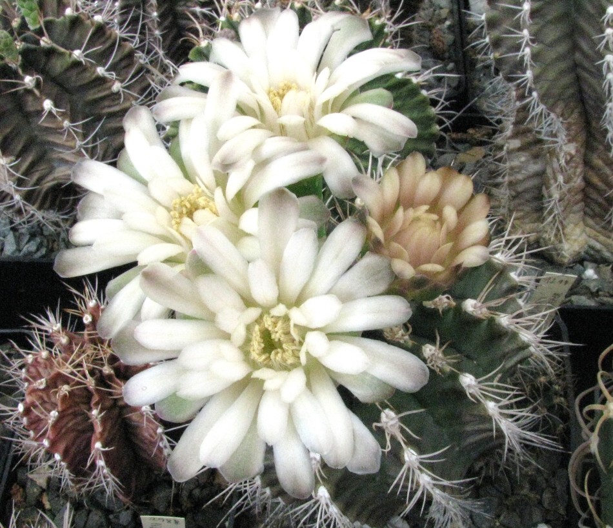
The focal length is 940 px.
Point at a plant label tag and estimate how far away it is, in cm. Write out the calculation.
Position in the image: (552, 288)
Edges: (531, 302), (575, 275)
Apparent span = √((575 − 531)² + (302 − 275)²) = 52 px
Real span ≈ 1.4 cm
Distance = focal length × real span ÷ apparent span = 940 × 1.4 ÷ 52 = 25.3 cm
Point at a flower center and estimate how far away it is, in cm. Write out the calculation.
Position in the image: (274, 343)
Edges: (259, 317), (290, 370)
Apparent span = √((290 − 259)² + (370 − 317)²) = 61 px
Real span ≈ 1.2 cm
Distance = focal length × real span ÷ apparent span = 940 × 1.2 ÷ 61 = 18.5 cm
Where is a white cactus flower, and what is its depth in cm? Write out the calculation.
Position in the image: (270, 349)
Edges: (164, 416), (391, 272)
Apparent span = √((391 − 164)² + (416 − 272)²) = 269 px
Real span ≈ 5.0 cm
Distance = focal length × real span ÷ apparent span = 940 × 5.0 ÷ 269 = 17.5 cm
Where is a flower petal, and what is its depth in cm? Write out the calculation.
Position in the image: (333, 418)
Edges: (319, 366), (345, 465)
Apparent span = √((345 − 319)² + (465 − 366)²) = 102 px
Real span ≈ 1.8 cm
Distance = focal length × real span ÷ apparent span = 940 × 1.8 ÷ 102 = 16.6 cm
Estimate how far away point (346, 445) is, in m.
0.168
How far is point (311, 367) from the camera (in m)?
0.178
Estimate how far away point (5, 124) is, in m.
0.278
